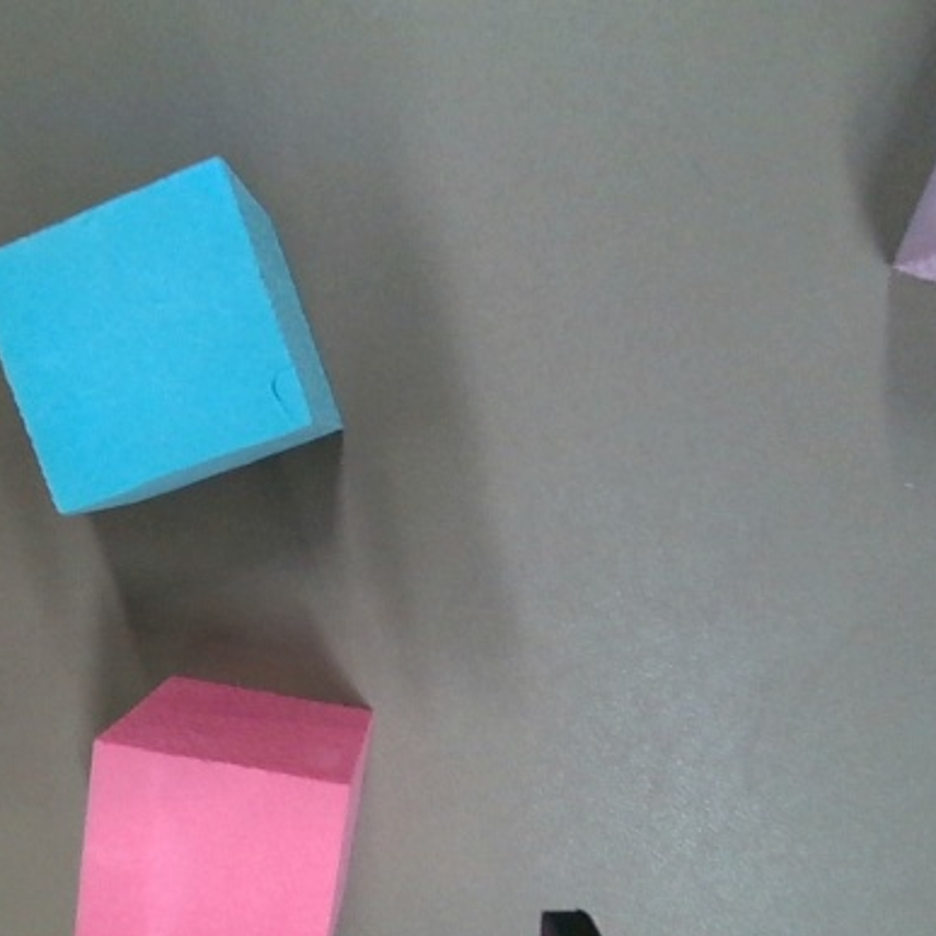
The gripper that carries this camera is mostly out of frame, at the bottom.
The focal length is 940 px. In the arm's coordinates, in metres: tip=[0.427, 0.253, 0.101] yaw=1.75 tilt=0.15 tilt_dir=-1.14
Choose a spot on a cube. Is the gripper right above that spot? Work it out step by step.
Cube: pixel (223, 787)
Where the gripper would land: (308, 820)
Offset right in the image ≈ -0.019 m
Offset up in the image ≈ 0.007 m
Image right, in the arm's axes = (cos(yaw), sin(yaw)) = (cos(1.75), sin(1.75)) = (-0.178, 0.984)
Image up, in the arm's axes = (-sin(yaw), cos(yaw)) = (-0.984, -0.178)
Move = offset right × image right + offset up × image up = -0.019 × (-0.178, 0.984) + 0.007 × (-0.984, -0.178) = (-0.004, -0.020) m
New position = tip + move = (0.427, 0.253) + (-0.004, -0.020) = (0.423, 0.233) m
Distance to move = √((-0.004)² + (-0.020)²) = 0.02040 m
Lined up (within 0.02 m)? 0.02040 ≥ 0.02, so no
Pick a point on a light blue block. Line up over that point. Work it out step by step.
Light blue block: pixel (148, 327)
Where the gripper would land: (308, 820)
Offset right in the image ≈ -0.032 m
Offset up in the image ≈ 0.107 m
Image right, in the arm's axes = (cos(yaw), sin(yaw)) = (cos(1.75), sin(1.75)) = (-0.178, 0.984)
Image up, in the arm's axes = (-sin(yaw), cos(yaw)) = (-0.984, -0.178)
Move = offset right × image right + offset up × image up = -0.032 × (-0.178, 0.984) + 0.107 × (-0.984, -0.178) = (-0.100, -0.051) m
New position = tip + move = (0.427, 0.253) + (-0.100, -0.051) = (0.327, 0.202) m
Distance to move = √((-0.100)² + (-0.051)²) = 0.112 m
Already lined up (within 0.02 m)? 0.112 ≥ 0.02, so no
